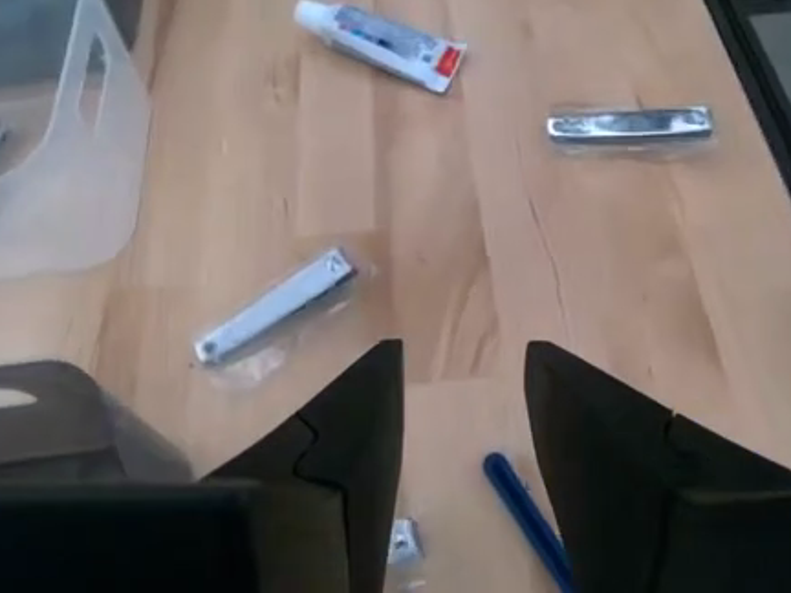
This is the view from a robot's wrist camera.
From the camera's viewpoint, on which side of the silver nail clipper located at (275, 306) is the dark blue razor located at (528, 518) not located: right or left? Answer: left
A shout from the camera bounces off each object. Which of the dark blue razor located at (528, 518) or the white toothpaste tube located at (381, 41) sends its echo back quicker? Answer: the dark blue razor
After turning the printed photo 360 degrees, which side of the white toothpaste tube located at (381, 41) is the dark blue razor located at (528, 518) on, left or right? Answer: right
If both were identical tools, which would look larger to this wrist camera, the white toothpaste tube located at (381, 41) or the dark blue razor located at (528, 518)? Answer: the dark blue razor
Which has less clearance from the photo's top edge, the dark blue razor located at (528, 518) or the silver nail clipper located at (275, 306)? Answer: the silver nail clipper
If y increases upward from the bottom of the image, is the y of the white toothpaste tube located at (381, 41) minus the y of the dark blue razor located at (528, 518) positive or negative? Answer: positive
